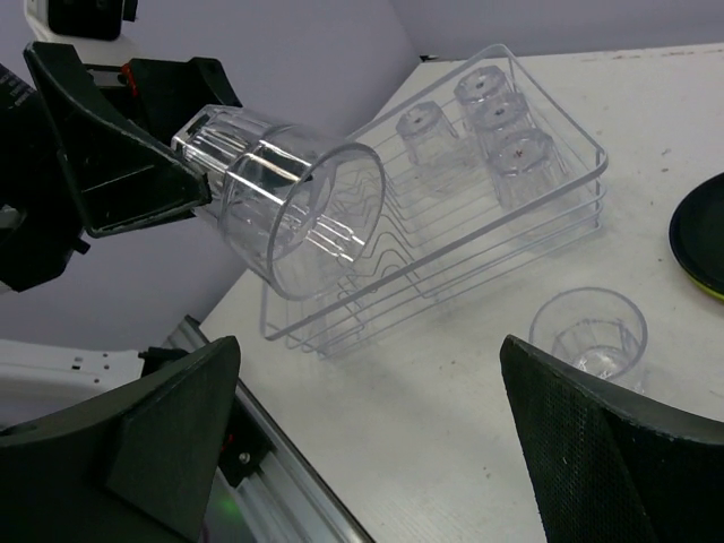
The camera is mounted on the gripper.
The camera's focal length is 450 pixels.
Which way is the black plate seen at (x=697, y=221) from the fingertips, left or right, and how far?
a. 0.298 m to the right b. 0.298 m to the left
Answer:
a.
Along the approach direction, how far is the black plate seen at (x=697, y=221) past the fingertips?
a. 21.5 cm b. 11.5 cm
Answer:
a.
